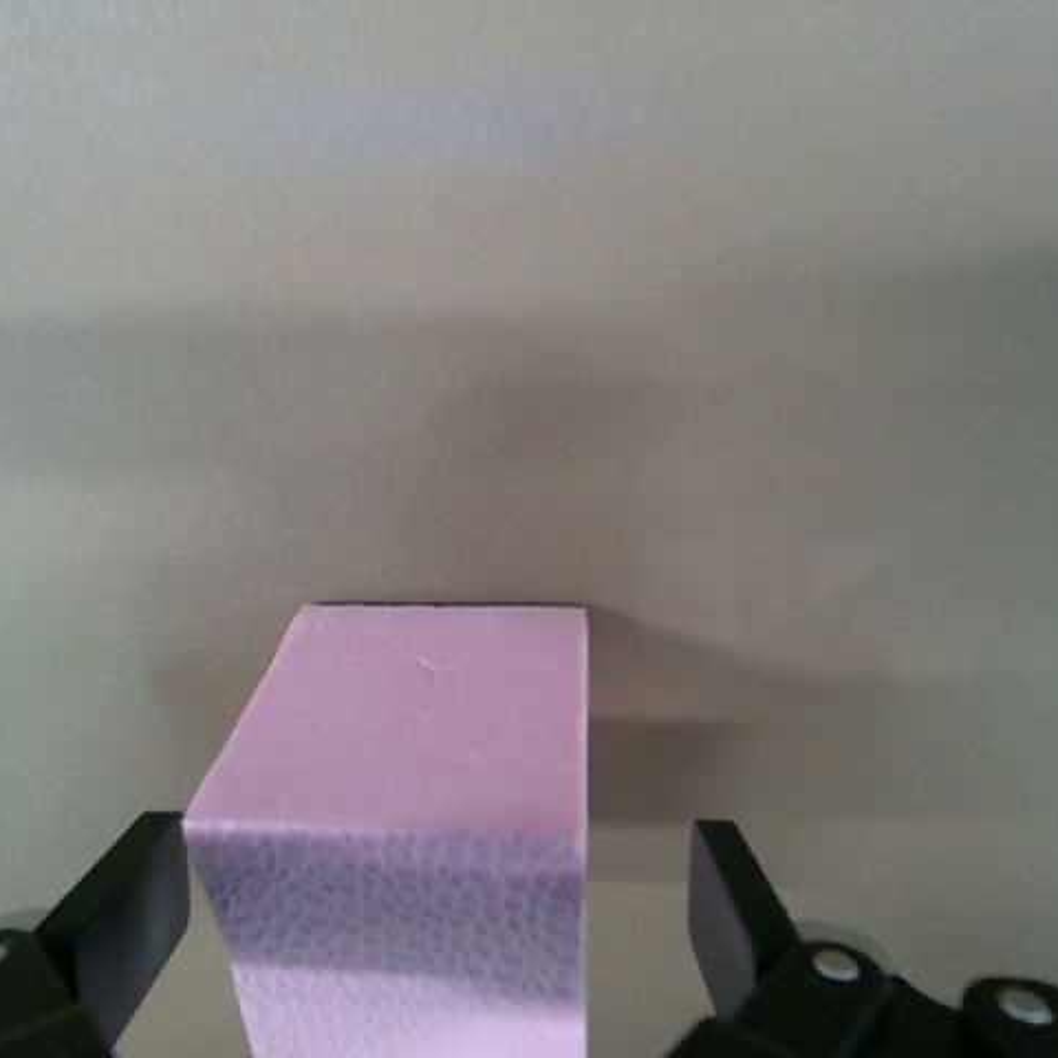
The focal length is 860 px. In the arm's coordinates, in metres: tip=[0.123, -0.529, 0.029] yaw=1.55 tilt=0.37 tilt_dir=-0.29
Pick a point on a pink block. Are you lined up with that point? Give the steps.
Pink block: at (411, 772)
Spot straight below the gripper: (440, 861)
Error right in the picture ≈ 0.001 m
Error up in the picture ≈ 0.040 m
Picture right, in the arm's axes = (cos(yaw), sin(yaw)) = (cos(1.55), sin(1.55)) = (0.021, 1.000)
Picture up, in the arm's axes = (-sin(yaw), cos(yaw)) = (-1.000, 0.021)
Move = error right * picture right + error up * picture up = 0.001 * (0.021, 1.000) + 0.040 * (-1.000, 0.021) = (-0.040, 0.002) m
Target = tip + move = (0.123, -0.529) + (-0.040, 0.002) = (0.083, -0.527) m
Distance to move = sqrt((-0.040)^2 + 0.002^2) = 0.040 m
Lined up (within 0.02 m)? 0.040 >= 0.02, so no
